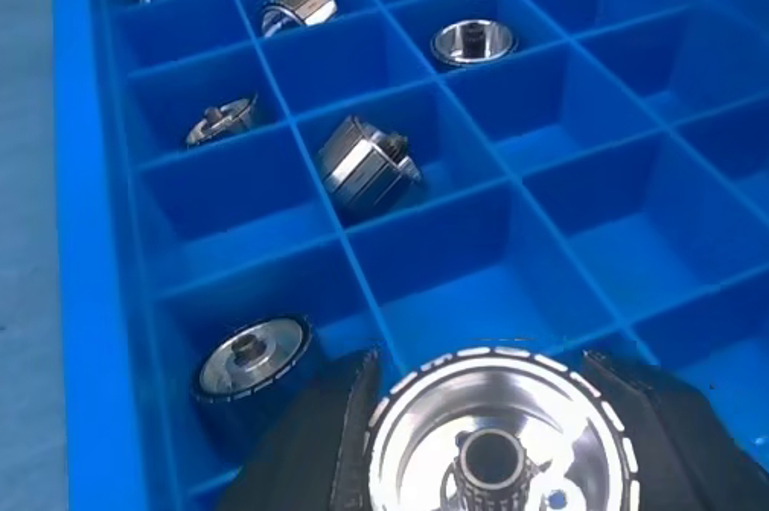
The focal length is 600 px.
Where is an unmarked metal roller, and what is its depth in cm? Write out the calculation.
Location: (503, 495)
Edges: (367, 479), (639, 499)
Span in pixels = √((639 - 367)² + (499 - 479)²) = 273 px
Real span ≈ 3.5 cm
Distance = focal length × real span / span in pixels = 600 × 3.5 / 273 = 7.7 cm
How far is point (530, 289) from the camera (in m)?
0.180
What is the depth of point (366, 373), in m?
0.096
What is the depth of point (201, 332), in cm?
16.5
